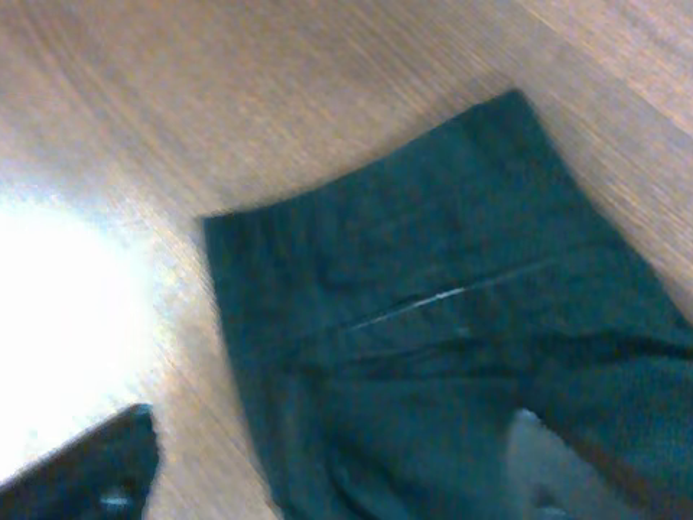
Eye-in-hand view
depth at the dark fabric garment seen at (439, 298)	0.295m.
side offset from the fingertips to the dark fabric garment	Right by 0.065m.
